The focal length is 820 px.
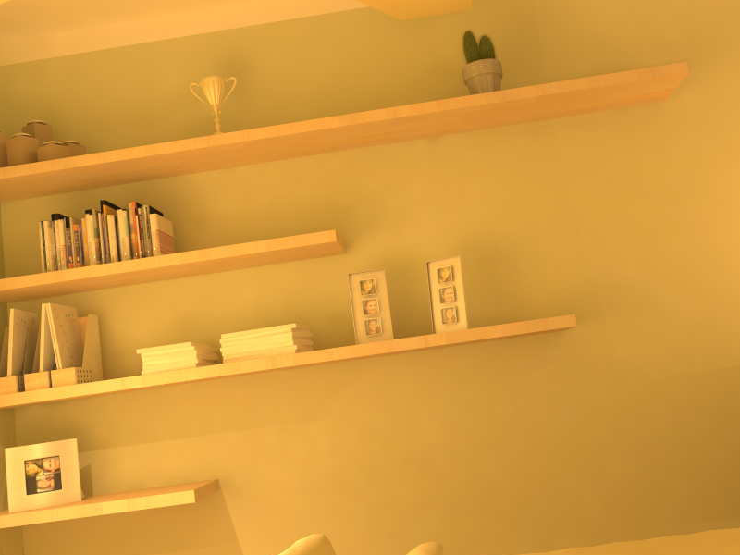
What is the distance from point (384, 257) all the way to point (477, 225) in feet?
1.22

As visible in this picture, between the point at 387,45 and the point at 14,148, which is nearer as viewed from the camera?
the point at 14,148

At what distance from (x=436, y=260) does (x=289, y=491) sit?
1002 mm

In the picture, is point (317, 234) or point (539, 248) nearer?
point (317, 234)

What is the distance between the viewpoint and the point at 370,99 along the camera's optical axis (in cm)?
317

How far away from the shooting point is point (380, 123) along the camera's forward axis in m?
2.88

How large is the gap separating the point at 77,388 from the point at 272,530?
2.82 feet

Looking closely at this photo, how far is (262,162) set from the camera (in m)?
3.16

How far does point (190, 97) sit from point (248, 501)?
61.6 inches

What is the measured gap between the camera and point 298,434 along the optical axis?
9.97ft

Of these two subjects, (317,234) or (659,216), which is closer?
(317,234)

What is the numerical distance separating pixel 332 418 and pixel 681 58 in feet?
6.21

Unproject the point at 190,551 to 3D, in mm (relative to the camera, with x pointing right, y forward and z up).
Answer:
(-654, 3023, -998)

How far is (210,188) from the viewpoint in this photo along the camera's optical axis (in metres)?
3.18

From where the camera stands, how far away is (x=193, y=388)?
10.1 feet

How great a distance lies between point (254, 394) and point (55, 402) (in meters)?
0.76

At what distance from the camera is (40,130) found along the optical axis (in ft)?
10.3

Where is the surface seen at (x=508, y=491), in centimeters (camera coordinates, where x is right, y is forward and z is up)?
(50, 295, -77)

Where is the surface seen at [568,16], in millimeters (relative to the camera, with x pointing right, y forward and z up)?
(769, 3142, 1012)

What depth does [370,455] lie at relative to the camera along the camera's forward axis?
118 inches

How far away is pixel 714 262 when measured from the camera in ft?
9.79
